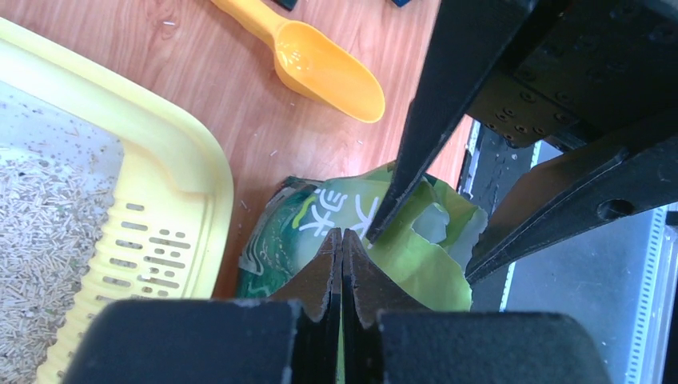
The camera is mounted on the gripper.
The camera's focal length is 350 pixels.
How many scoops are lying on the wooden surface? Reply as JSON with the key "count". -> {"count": 1}
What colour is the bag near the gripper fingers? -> The bag is mostly green.
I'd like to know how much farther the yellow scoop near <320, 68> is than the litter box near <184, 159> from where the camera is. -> Roughly 12.1 cm.
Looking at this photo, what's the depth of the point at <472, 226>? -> Maybe 16.8 cm.
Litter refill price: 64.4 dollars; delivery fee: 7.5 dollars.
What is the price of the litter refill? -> 64.4 dollars
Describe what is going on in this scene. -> Black gripper parts reach over a green plastic bag with white lettering on a wood-grain surface. A pale yellow tray holding small light-coloured pellets is on the left, and a scoop lies near the top. On the right there is a grey area with a pale strip along it.
